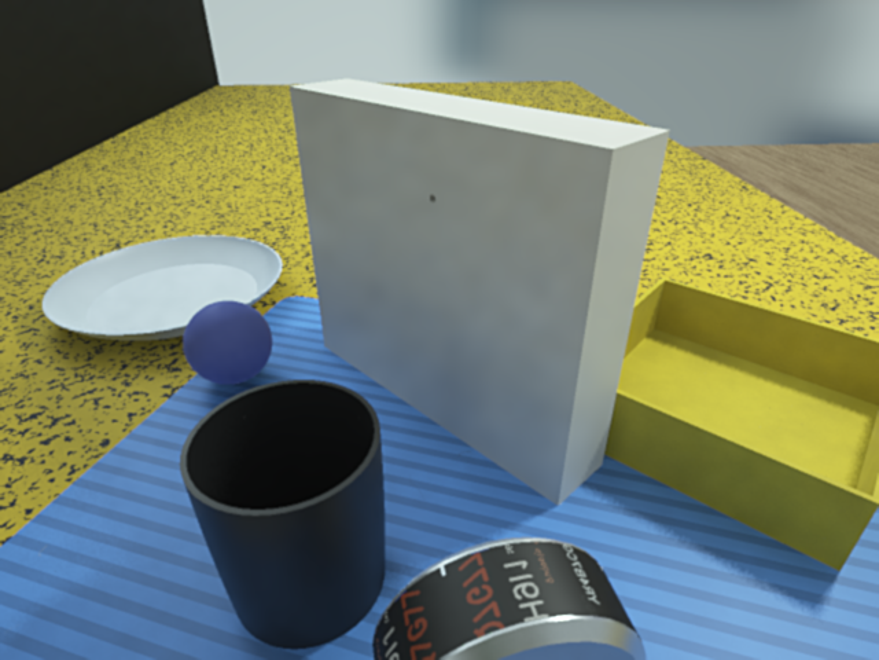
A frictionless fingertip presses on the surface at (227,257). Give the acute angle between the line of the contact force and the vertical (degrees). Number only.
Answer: 34
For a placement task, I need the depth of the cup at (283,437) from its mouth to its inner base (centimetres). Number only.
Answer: 8.2
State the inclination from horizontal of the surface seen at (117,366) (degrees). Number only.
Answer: 0
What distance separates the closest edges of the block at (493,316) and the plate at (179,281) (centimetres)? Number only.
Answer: 6.9
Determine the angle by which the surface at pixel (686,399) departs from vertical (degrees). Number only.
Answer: 90
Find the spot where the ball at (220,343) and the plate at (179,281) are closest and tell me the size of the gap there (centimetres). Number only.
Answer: 2.3
